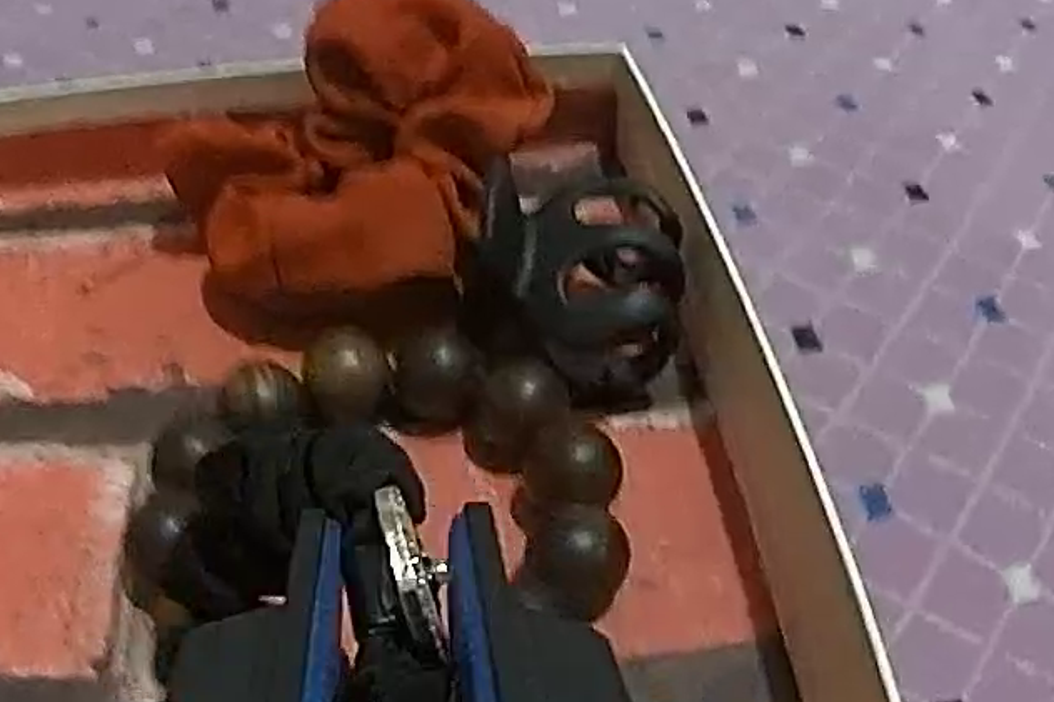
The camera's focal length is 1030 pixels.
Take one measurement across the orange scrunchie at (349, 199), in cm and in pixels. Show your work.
True size ≈ 9.7 cm
Edge pixels: (217, 280), (515, 33)
Apparent size = √((515 − 217)² + (280 − 33)²) = 387 px
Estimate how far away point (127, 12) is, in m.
0.406
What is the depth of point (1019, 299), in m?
0.232
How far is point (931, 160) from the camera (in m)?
0.283
